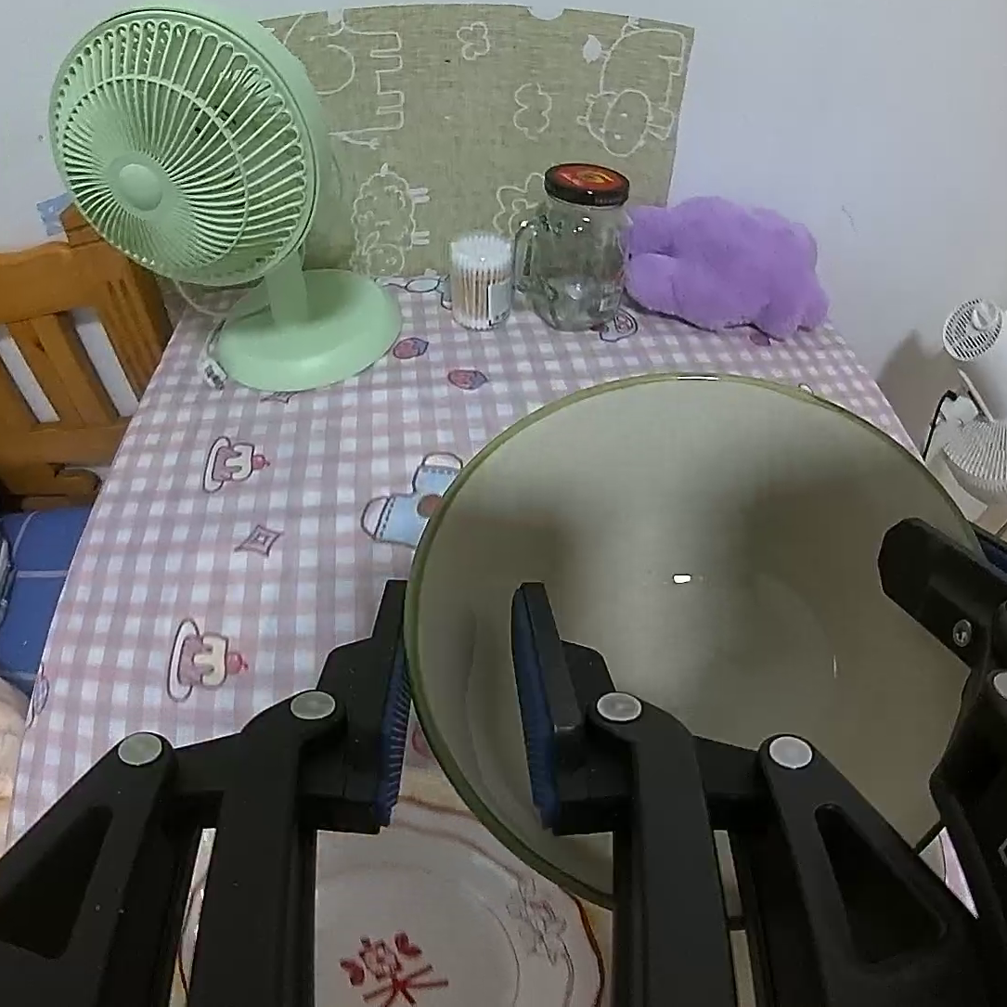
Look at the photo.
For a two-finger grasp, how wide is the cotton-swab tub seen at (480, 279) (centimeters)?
roughly 5.6 cm

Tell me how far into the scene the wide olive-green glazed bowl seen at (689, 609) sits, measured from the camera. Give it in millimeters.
It's roughly 148 mm from the lens.

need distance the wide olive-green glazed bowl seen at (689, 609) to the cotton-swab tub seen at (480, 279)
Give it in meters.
~0.380 m

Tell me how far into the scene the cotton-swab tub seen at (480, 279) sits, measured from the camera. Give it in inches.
Approximately 18.6 in.

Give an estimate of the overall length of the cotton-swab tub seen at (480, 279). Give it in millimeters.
Maybe 89 mm.

